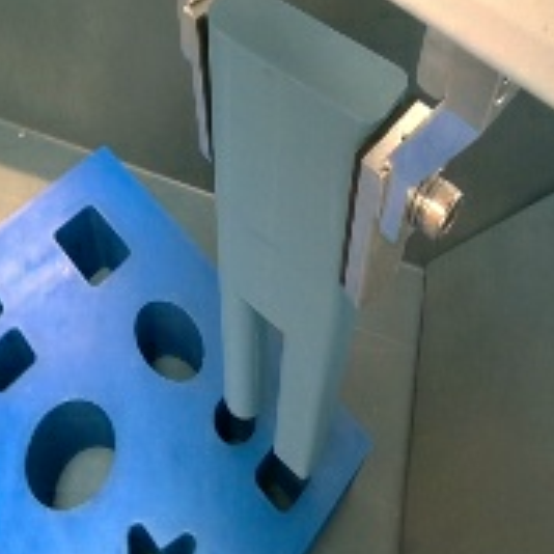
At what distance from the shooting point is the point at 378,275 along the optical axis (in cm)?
13.2

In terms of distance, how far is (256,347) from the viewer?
19.8 cm

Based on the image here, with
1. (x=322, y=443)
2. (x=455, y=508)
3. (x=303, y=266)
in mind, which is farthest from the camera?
(x=455, y=508)

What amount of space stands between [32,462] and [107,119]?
218 mm

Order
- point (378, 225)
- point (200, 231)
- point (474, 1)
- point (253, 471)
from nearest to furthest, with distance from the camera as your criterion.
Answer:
1. point (474, 1)
2. point (378, 225)
3. point (253, 471)
4. point (200, 231)

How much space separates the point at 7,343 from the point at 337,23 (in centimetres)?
24.2

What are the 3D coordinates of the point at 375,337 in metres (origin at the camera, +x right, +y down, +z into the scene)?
(0.069, 0.032, 0.343)

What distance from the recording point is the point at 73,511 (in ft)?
0.737

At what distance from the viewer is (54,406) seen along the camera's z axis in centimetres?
24.7

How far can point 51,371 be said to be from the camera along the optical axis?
254mm

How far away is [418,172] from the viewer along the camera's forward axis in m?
0.107

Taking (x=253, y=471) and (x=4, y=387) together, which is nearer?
(x=253, y=471)

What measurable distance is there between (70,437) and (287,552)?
0.132 meters

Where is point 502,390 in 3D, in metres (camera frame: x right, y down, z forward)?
(0.129, 0.049, 0.276)

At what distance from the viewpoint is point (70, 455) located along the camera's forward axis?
0.909ft

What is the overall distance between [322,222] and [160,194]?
0.917 feet

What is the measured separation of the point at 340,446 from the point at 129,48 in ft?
0.832

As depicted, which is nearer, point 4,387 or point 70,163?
point 4,387

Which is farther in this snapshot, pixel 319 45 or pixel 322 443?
pixel 322 443

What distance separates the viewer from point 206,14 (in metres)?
0.131

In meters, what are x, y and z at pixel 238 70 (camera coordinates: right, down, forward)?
(-0.010, -0.040, 0.125)

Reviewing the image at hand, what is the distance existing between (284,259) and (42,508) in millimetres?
160

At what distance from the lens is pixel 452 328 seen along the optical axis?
1.067 ft
